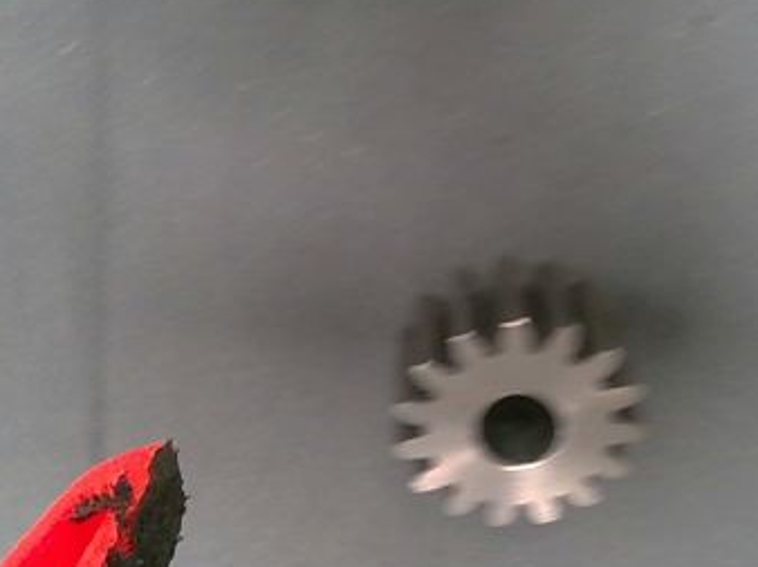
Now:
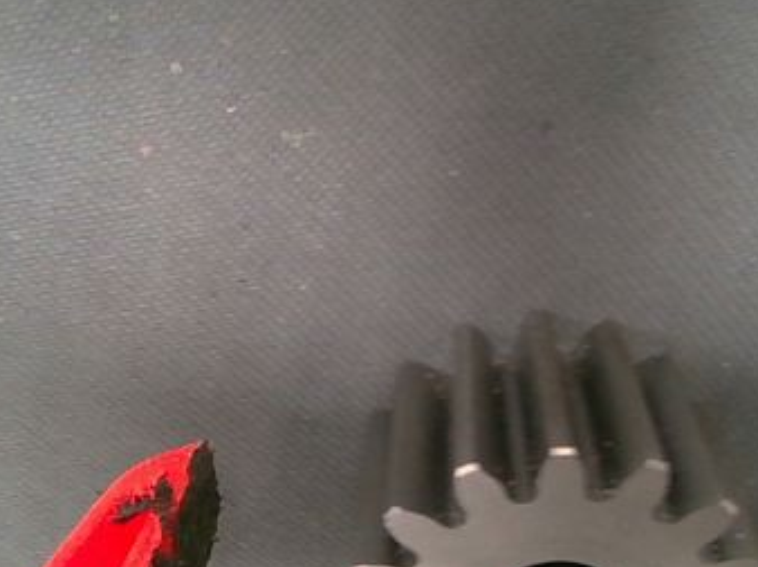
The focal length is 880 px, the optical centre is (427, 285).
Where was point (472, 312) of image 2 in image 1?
[460, 258]
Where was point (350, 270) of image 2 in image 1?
[385, 233]
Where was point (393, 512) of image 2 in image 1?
[414, 368]
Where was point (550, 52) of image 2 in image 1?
[501, 99]
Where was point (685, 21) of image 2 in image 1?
[577, 79]
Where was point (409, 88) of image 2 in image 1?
[419, 122]
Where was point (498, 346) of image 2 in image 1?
[478, 279]
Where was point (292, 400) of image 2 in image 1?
[348, 320]
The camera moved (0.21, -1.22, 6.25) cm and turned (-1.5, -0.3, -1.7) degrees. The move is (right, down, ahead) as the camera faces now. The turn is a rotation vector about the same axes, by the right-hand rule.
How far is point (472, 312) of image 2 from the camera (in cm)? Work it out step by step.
Match in image 1: (460, 258)
Lens distortion: small
With the camera's turn undone = (460, 258) rotated by (1.5, 0.3, 1.7) degrees = (466, 236)
Parallax in y = 236 − 312 = -76 px
Pixels from centre = 236 − 285 = -49 px
Depth = (focal length × move down − pixels from centre × move ahead) ÷ parallax = (880 × (-1.22) − (-49) × 6.25) ÷ (-76) = (-1073.6 − (-306.25)) ÷ (-76) = -767.35 ÷ (-76) = 10.1 cm
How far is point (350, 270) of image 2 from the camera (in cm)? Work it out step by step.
Match in image 1: (385, 233)
Lens distortion: small
With the camera's turn undone = (385, 233) rotated by (1.5, 0.3, 1.7) degrees = (391, 209)
Parallax in y = 209 − 270 = -61 px
Pixels from centre = 209 − 285 = -76 px
Depth = (focal length × move down − pixels from centre × move ahead) ÷ parallax = (880 × (-1.22) − (-76) × 6.25) ÷ (-61) = (-1073.6 − (-475)) ÷ (-61) = -598.6 ÷ (-61) = 9.8 cm
